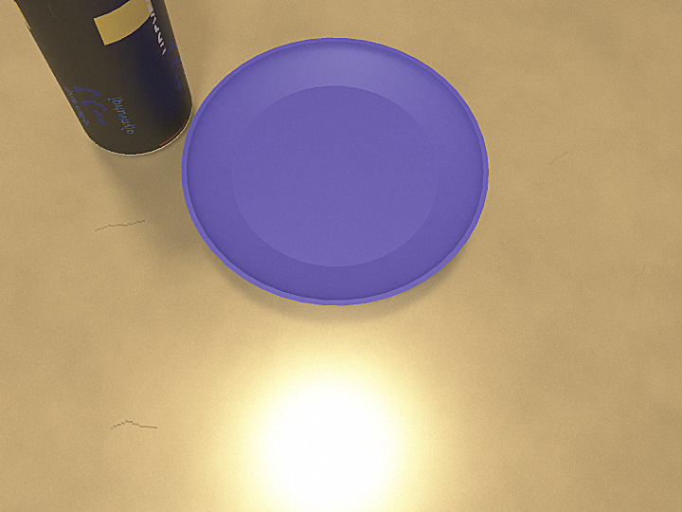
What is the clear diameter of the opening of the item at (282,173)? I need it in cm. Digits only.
13.4
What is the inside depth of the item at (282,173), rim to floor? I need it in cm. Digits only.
1.0
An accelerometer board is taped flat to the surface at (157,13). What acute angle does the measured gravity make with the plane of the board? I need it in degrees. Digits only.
0
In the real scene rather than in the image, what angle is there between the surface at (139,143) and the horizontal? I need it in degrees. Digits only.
90
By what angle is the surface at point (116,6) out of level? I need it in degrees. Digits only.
90
